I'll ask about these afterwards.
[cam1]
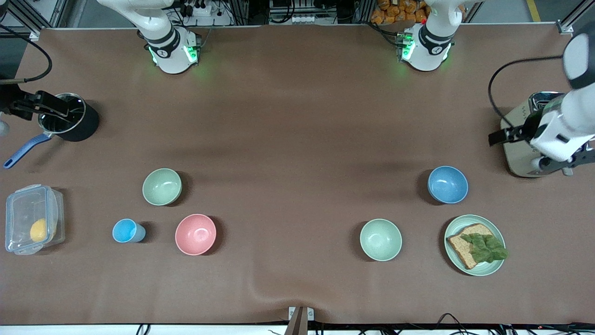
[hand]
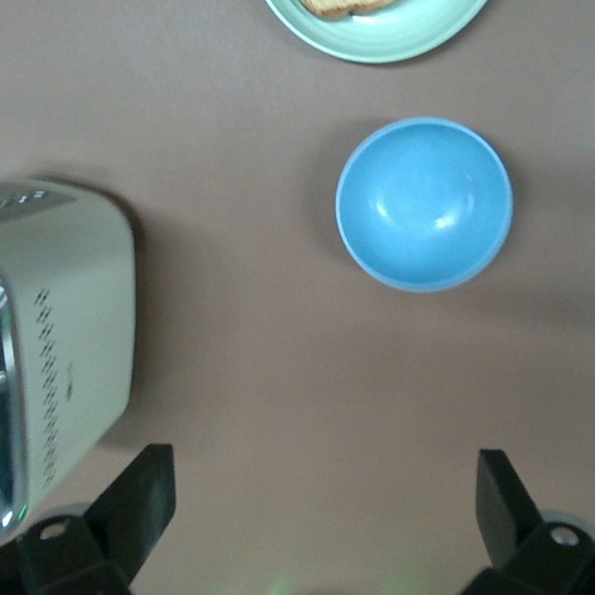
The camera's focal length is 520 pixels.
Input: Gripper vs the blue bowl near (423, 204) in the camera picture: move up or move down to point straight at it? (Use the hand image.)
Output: up
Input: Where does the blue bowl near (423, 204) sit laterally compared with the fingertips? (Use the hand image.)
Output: 6.5 cm to the right
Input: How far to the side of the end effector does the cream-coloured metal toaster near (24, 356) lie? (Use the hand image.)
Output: 21.3 cm to the left
